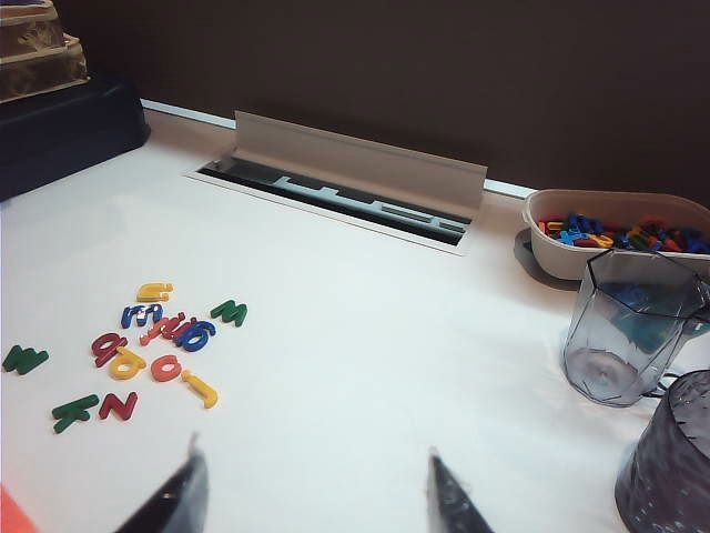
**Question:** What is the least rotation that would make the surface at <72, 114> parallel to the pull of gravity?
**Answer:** 2 degrees

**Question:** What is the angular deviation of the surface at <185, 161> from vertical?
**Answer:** 90 degrees

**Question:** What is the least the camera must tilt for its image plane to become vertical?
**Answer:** 38 degrees

